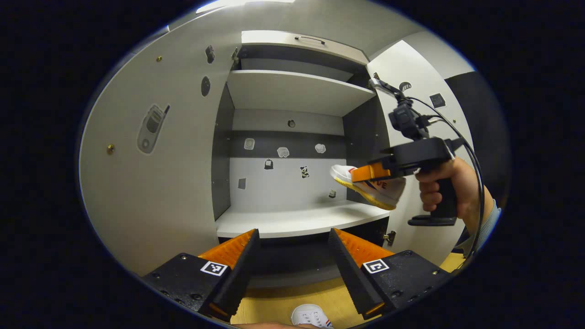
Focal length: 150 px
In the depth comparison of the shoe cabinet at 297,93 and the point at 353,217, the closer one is the point at 353,217.
